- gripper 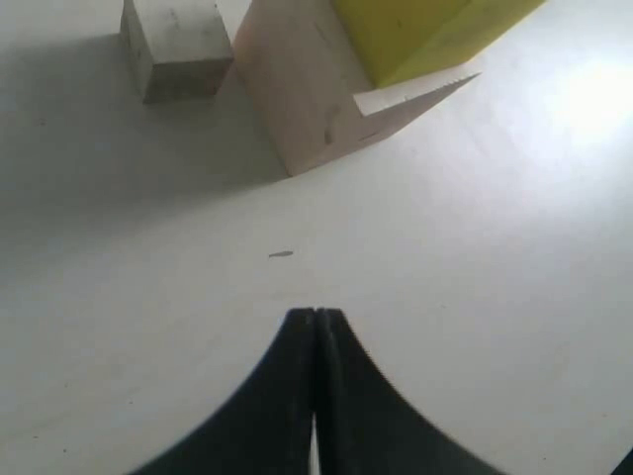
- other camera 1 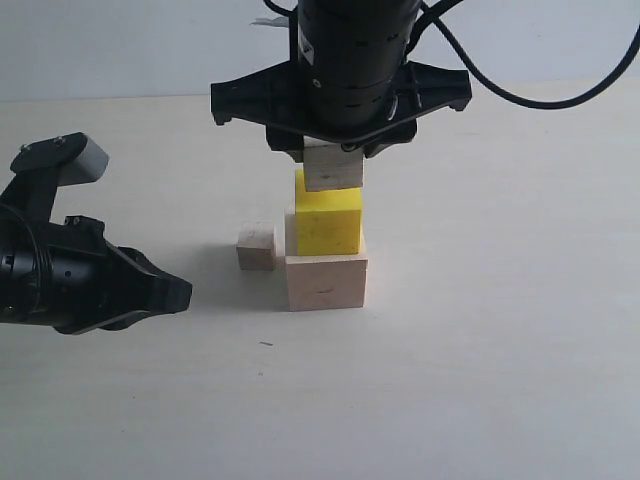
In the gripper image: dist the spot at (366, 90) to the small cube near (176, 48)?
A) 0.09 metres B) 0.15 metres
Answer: A
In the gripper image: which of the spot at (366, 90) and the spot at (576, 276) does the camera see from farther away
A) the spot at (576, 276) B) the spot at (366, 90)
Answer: A
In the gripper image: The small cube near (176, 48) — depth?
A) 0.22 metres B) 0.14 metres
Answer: A
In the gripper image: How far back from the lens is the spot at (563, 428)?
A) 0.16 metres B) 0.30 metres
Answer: B
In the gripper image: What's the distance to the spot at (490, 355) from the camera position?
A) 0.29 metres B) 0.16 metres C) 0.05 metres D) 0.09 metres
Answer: A
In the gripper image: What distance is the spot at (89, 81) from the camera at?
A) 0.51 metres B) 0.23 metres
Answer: B
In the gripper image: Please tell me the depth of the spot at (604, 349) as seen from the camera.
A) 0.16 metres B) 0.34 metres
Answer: B
